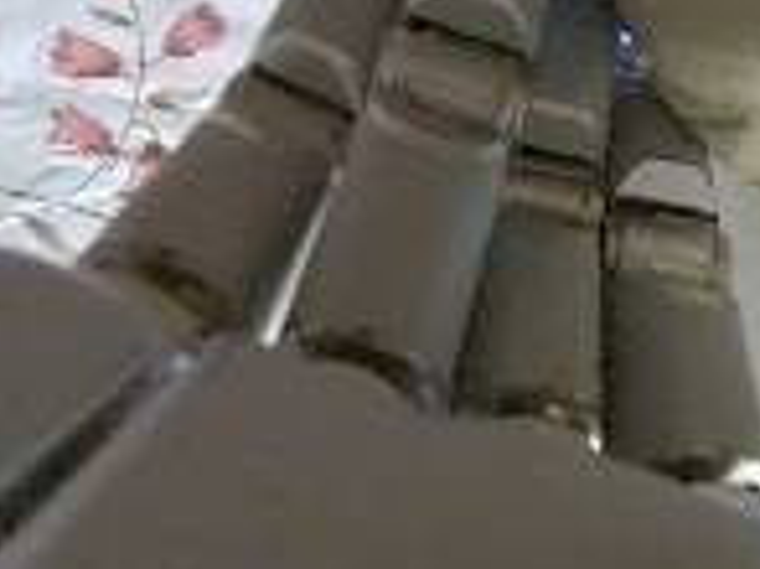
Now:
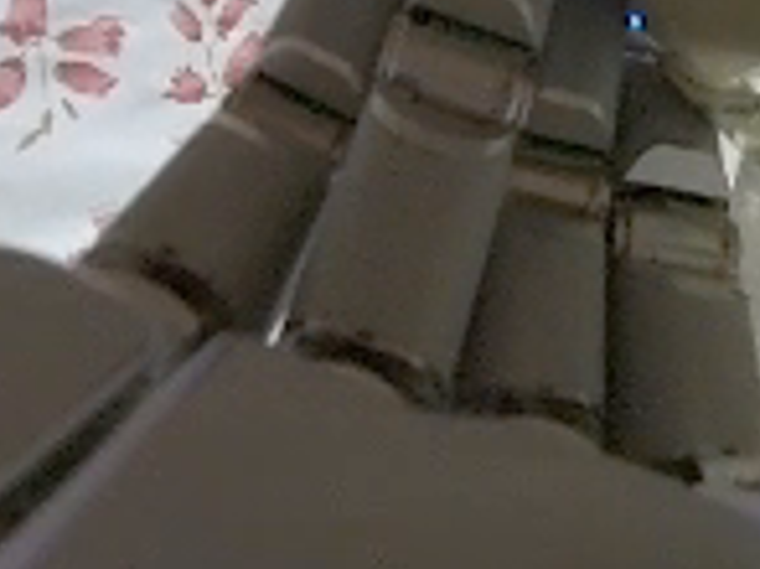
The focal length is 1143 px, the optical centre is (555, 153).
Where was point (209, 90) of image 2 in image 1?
hidden
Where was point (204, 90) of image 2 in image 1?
hidden
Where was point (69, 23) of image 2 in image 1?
hidden
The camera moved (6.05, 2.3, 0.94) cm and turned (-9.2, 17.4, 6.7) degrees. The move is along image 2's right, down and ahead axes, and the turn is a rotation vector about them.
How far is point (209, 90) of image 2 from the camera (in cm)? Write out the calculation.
Match in image 1: hidden, so can't triangulate
Depth: about 51.8 cm
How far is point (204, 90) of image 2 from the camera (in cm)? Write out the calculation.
Match in image 1: hidden, so can't triangulate
Depth: about 51.6 cm
